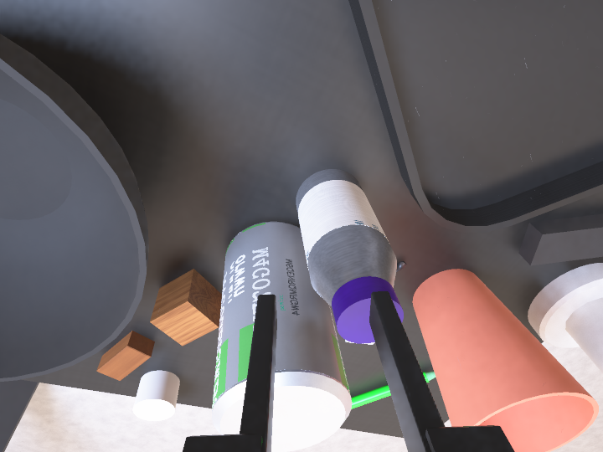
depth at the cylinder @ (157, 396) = 12.4 inches.
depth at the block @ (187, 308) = 9.8 inches.
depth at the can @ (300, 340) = 6.8 inches.
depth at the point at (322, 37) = 7.6 inches.
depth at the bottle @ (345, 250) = 6.9 inches.
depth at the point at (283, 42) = 7.6 inches.
